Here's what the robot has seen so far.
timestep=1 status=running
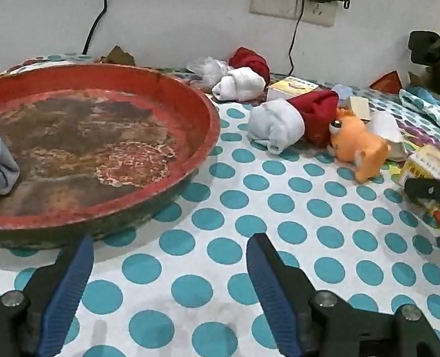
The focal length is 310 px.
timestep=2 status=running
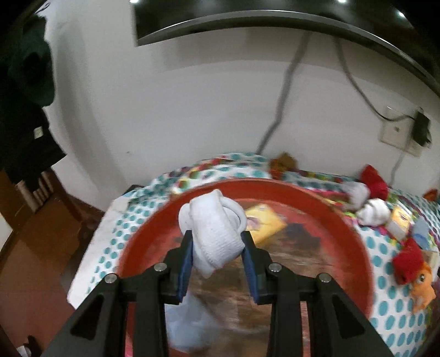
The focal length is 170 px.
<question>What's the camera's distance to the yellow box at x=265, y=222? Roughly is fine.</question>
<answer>9 inches.</answer>
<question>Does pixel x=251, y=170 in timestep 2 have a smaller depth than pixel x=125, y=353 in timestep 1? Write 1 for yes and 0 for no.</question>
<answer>0</answer>
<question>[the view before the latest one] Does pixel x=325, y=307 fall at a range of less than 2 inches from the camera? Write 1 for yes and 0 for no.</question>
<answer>0</answer>
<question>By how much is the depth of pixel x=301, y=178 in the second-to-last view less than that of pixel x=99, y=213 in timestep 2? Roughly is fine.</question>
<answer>30 inches.</answer>
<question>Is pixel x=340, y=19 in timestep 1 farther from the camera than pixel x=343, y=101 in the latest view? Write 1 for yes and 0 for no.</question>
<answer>1</answer>
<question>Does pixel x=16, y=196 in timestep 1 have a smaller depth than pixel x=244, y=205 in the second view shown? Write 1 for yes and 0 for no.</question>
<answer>1</answer>
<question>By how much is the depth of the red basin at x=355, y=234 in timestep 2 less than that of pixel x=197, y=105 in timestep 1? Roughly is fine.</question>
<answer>6 inches.</answer>
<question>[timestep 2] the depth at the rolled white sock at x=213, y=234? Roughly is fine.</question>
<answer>4 inches.</answer>
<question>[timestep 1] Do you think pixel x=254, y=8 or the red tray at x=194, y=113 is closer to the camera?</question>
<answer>The red tray at x=194, y=113.</answer>
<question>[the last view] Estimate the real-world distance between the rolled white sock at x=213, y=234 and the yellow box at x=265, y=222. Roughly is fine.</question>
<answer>5 inches.</answer>
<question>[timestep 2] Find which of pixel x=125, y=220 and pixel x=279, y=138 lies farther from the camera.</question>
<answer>Pixel x=125, y=220.</answer>
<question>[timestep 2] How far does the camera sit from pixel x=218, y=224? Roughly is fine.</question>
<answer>4 inches.</answer>
